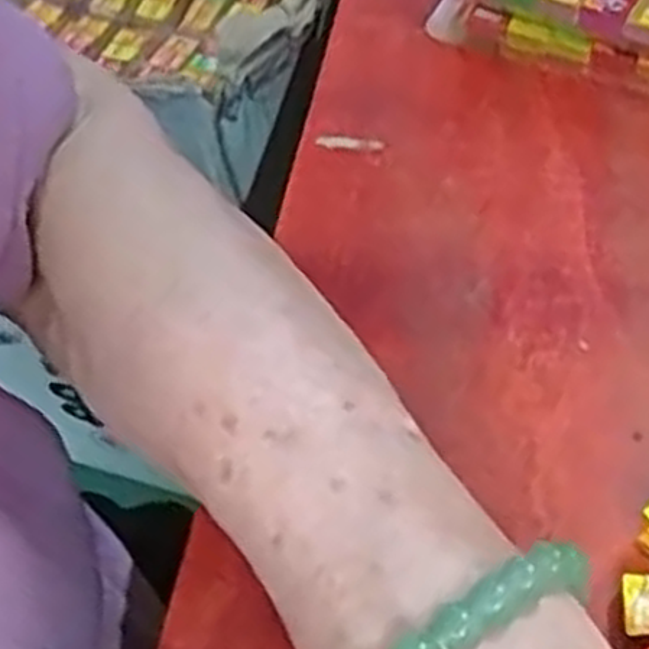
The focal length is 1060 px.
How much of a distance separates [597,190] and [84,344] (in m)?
0.190

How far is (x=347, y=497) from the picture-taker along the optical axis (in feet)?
0.729

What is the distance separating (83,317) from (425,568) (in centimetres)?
11.6

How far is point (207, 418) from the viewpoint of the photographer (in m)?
0.242

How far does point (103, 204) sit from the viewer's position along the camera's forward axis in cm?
27.4

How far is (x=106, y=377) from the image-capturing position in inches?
10.67

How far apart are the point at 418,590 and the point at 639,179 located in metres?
0.219

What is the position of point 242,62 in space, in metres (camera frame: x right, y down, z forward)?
(-0.037, -0.123, 0.513)

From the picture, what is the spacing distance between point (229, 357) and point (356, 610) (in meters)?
0.070

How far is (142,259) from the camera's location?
0.264 m

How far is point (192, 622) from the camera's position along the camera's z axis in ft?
0.939

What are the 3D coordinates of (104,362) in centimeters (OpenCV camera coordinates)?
(-5.2, 0.9, 27.1)

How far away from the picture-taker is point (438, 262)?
0.357 metres

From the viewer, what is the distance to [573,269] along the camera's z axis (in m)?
0.348

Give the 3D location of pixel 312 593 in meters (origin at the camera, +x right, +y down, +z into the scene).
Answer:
(-0.002, 0.054, 0.214)

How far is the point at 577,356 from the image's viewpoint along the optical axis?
325 millimetres

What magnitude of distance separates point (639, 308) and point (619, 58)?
0.348 ft
